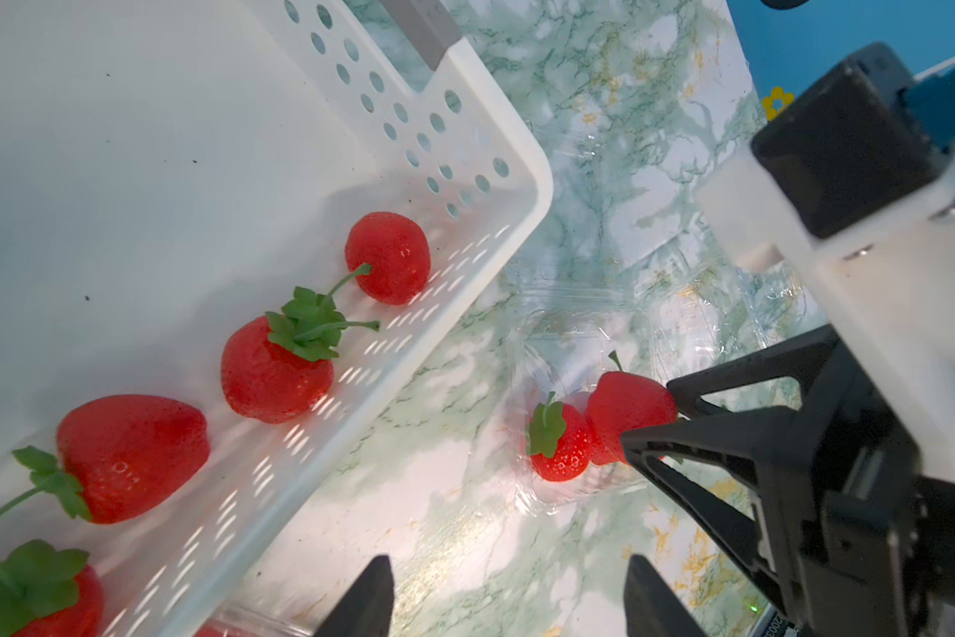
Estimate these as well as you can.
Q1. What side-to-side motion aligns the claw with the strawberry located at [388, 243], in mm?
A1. It's 48 mm to the left.

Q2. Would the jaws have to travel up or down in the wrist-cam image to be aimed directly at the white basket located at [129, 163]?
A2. In the picture, up.

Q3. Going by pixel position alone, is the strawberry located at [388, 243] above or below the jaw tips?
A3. In the image, the strawberry located at [388, 243] is above the jaw tips.

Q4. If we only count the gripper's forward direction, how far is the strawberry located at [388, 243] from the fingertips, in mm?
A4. Around 125 mm forward.

